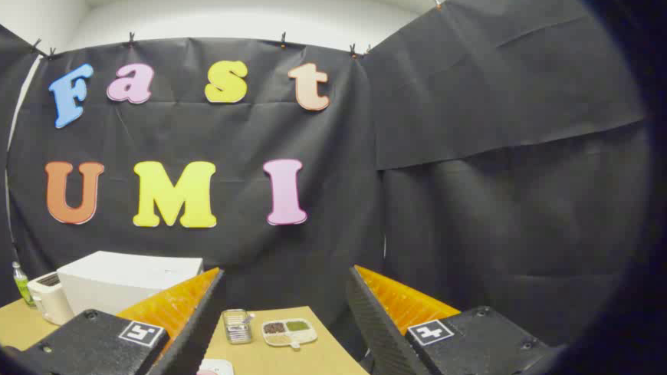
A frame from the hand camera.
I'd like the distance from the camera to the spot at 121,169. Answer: 75.7 centimetres.
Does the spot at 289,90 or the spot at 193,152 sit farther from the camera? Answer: The spot at 289,90.
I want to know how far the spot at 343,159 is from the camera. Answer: 119.3 centimetres.
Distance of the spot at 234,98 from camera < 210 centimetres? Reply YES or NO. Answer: YES.
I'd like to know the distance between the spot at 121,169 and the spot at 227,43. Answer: 90.5 centimetres.
